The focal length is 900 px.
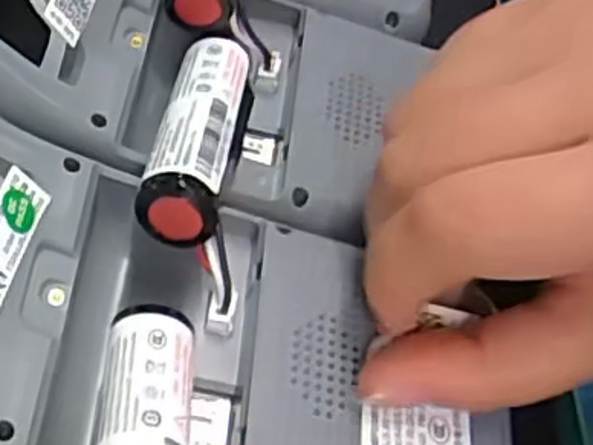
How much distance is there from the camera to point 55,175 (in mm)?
202

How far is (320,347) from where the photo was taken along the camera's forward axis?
213mm

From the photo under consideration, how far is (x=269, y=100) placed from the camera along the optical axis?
0.258 meters

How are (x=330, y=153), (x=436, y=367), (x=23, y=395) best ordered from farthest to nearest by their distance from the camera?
1. (x=330, y=153)
2. (x=436, y=367)
3. (x=23, y=395)

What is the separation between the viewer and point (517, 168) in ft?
0.591

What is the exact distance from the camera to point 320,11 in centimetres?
26.7

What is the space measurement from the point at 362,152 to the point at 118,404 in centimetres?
10.2

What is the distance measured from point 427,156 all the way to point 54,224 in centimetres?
8.1

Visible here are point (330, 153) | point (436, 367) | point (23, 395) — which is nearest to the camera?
point (23, 395)

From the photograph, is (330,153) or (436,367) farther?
(330,153)

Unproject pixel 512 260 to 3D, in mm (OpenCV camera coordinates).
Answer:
(39, 6, 178)

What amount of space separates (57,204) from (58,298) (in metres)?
0.021

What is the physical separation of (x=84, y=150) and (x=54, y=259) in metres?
0.031

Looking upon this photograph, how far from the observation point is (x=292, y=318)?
215mm

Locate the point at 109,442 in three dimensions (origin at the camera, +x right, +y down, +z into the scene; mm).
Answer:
(-35, 41, 169)

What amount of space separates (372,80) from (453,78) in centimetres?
5.8

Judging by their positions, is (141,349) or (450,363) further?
(450,363)

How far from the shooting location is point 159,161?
199 mm

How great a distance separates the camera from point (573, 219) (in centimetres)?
17.6

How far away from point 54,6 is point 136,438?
103 mm

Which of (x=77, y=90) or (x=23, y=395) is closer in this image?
(x=23, y=395)

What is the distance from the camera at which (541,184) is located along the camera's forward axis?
0.578 ft

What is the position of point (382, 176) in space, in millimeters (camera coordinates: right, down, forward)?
(18, -10, 197)
